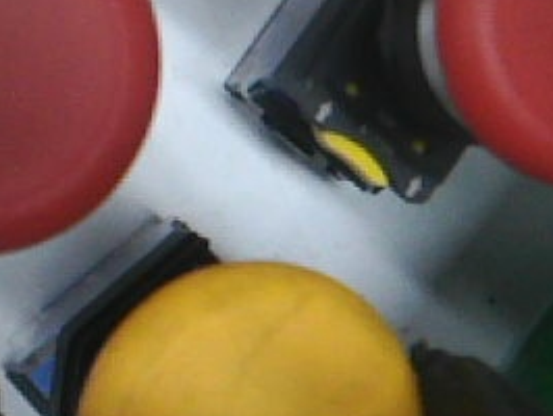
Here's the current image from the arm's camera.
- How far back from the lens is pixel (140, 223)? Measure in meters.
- It's about 0.18 meters away.
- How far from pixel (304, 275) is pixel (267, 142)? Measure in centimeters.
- Close to 8 centimeters.
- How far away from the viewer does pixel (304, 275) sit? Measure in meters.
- 0.11 meters or so.
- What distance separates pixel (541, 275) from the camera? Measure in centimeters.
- Maybe 21 centimeters.
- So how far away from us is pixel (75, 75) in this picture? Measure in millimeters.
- Somewhere near 97 millimeters.
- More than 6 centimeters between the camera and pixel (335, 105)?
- yes
